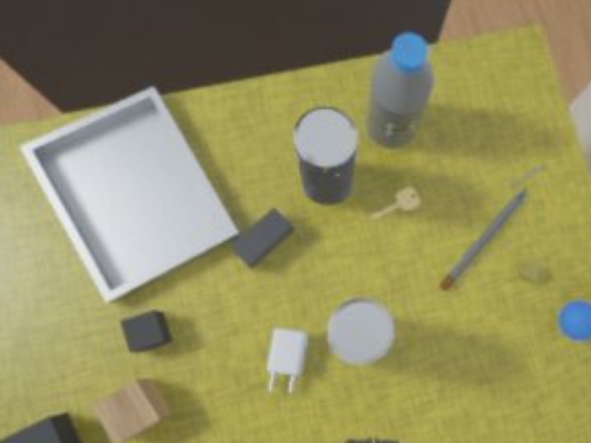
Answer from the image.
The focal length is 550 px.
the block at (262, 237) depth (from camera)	56 cm
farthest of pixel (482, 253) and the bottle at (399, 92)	pixel (482, 253)
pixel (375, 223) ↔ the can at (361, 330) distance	18 cm
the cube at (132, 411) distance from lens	52 cm
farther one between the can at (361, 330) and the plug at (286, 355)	the plug
